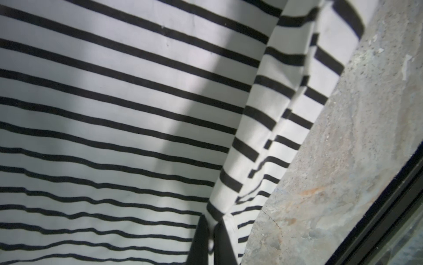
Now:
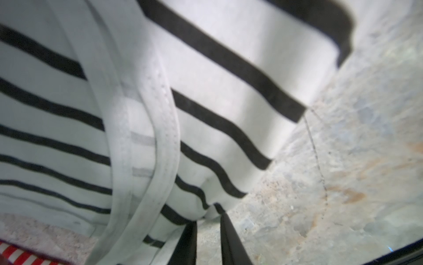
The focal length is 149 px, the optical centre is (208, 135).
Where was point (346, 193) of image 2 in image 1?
[285, 220]
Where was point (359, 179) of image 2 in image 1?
[287, 212]
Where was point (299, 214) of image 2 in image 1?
[269, 237]
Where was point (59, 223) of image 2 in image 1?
out of view
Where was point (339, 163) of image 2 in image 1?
[273, 208]
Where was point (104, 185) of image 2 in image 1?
[170, 248]
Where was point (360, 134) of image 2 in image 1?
[274, 196]
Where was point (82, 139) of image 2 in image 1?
[162, 229]
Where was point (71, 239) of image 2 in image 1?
out of view
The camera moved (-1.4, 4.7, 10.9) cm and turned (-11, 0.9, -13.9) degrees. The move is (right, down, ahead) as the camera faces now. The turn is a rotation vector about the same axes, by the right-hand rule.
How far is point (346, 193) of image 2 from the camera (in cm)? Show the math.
In image 1: (285, 220)
Lens distortion: small, but non-square pixels can throw off triangulation
Depth by eye ≈ 9.1 cm
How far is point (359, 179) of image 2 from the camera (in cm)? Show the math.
In image 1: (287, 212)
Lens distortion: small, but non-square pixels can throw off triangulation
Depth by eye ≈ 8.6 cm
